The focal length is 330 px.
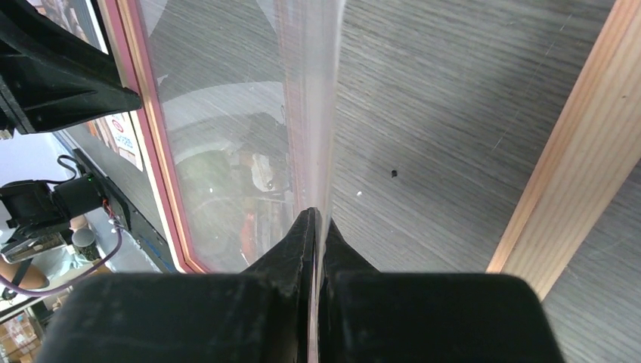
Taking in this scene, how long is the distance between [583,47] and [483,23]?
30 mm

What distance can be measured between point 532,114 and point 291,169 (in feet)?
0.433

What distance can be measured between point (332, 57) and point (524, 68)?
80mm

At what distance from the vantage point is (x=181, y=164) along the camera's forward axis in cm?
31.9

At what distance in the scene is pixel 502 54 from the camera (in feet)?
0.357

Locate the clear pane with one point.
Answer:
[227,113]

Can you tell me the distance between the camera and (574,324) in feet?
0.422

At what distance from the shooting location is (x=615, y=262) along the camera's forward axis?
111mm

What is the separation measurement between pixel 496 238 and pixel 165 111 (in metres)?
0.282

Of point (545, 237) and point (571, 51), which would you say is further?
point (545, 237)

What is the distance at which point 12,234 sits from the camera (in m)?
0.476

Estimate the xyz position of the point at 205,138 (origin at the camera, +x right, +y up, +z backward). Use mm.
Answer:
(-94, 36, -265)

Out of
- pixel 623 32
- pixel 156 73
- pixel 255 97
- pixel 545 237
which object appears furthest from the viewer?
pixel 156 73

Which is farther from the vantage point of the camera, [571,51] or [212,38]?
[212,38]

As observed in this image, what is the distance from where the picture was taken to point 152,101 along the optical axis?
29.5 cm

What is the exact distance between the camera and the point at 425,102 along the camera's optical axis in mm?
133

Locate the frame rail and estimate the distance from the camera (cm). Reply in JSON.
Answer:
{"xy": [582, 151], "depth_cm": 10.2}

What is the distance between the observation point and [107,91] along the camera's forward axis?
0.260 m

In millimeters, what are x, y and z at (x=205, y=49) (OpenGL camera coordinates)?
(-79, 89, -218)
